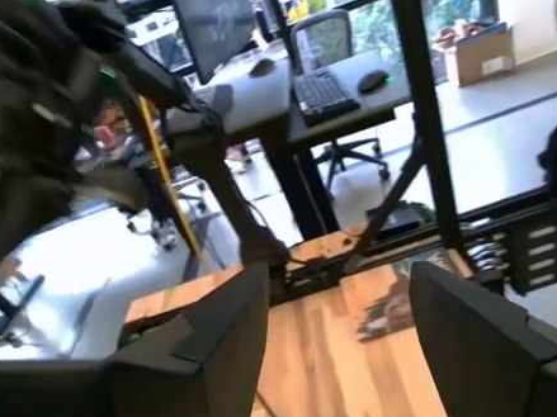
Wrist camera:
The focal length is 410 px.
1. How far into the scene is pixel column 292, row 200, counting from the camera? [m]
1.271m
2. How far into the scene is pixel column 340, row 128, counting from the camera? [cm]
115.4cm
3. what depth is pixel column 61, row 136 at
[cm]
32.0cm
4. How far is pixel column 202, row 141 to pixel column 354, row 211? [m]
1.991m
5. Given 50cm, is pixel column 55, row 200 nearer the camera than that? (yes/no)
Yes
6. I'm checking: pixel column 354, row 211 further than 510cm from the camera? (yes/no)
No
